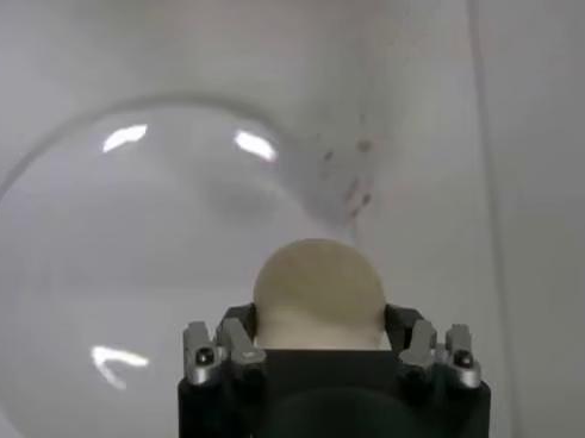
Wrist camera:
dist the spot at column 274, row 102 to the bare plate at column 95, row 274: 23 centimeters
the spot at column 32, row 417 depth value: 32 centimeters
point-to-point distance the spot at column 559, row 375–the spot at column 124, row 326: 46 centimeters
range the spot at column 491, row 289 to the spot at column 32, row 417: 45 centimeters
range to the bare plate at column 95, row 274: 34 centimeters
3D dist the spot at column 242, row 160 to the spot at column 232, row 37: 13 centimeters
